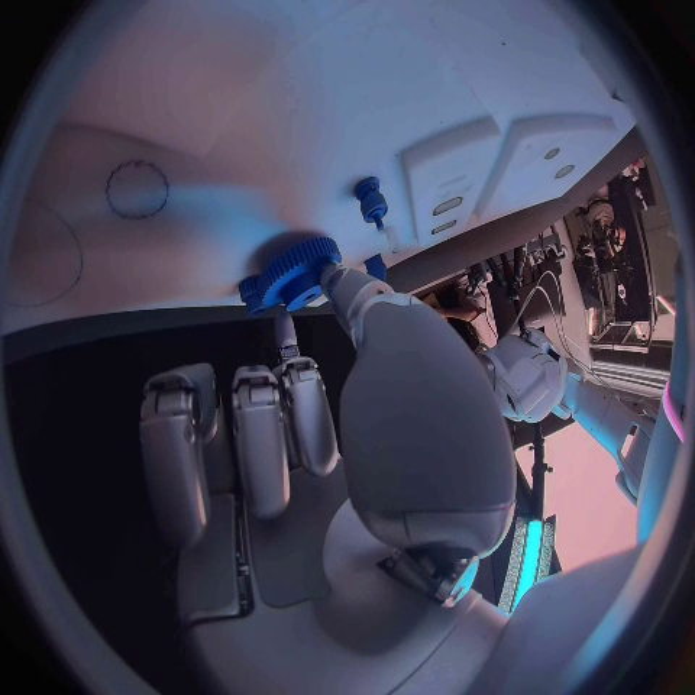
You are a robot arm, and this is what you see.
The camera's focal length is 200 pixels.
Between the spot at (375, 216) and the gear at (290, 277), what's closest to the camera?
spot at (375, 216)
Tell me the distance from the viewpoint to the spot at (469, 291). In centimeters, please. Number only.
135.4
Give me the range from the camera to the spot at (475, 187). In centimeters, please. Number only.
9.8
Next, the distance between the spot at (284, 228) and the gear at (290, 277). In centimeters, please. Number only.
2.4
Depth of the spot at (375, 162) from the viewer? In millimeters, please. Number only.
76
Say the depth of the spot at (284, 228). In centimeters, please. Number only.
10.1
